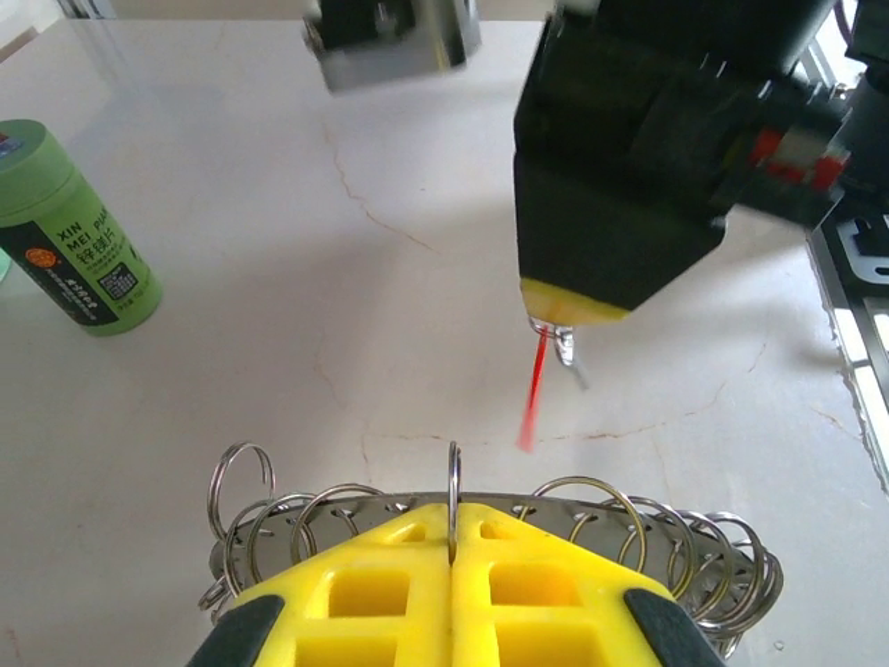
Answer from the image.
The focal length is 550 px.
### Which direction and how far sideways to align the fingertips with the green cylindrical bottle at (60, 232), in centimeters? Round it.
Left by 19 centimeters.

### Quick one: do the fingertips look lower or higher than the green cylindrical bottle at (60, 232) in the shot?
Lower.

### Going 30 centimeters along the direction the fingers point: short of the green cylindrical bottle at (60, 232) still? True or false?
False.

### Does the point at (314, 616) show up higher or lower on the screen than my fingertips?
Lower.

